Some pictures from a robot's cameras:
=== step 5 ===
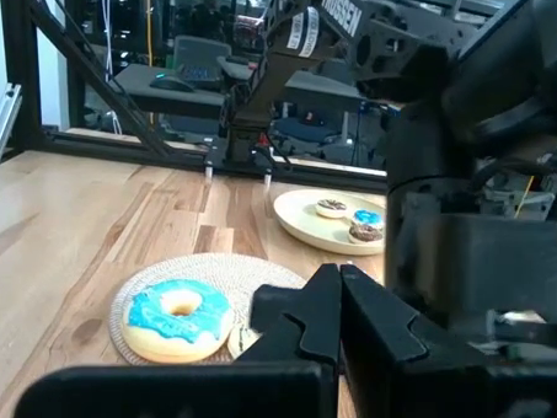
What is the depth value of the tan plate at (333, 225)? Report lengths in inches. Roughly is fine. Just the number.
23
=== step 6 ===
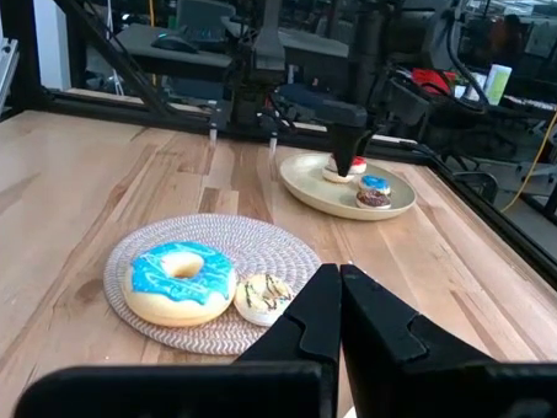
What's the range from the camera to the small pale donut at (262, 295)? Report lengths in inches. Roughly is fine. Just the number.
12
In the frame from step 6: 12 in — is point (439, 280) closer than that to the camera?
No.
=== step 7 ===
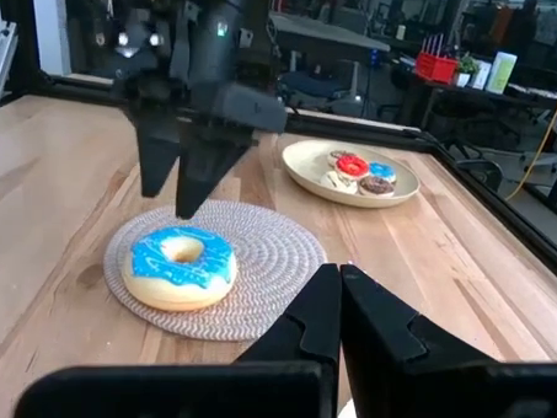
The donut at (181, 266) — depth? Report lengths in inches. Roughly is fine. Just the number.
12
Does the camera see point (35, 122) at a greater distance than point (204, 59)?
Yes.
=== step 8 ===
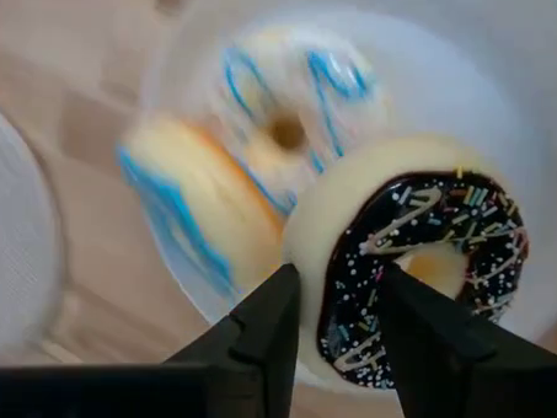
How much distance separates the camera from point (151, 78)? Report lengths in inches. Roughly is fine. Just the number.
8
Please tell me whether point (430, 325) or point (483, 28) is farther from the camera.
point (483, 28)
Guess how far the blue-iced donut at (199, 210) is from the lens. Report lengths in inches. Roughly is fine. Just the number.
6
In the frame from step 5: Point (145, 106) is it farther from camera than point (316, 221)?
Yes.
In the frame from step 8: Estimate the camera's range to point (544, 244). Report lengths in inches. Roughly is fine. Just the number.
6
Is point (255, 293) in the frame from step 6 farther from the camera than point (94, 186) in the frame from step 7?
No.
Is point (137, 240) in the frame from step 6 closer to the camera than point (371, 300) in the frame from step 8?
No.
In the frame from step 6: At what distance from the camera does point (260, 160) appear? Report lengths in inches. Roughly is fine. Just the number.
26
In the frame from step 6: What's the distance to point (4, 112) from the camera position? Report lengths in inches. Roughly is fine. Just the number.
26
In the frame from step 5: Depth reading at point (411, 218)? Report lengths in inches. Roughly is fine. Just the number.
7
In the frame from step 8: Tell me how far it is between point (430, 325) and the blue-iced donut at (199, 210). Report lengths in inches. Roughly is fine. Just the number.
4
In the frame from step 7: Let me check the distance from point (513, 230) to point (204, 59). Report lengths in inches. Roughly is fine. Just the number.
18
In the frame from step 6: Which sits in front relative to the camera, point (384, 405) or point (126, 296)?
point (384, 405)
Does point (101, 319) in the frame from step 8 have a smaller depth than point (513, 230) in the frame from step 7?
Yes.
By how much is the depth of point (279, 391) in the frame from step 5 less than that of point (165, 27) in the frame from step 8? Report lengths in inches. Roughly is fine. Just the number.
7
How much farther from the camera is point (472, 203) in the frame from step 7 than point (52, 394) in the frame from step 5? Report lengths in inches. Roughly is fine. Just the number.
22
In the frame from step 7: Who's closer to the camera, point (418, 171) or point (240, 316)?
point (240, 316)
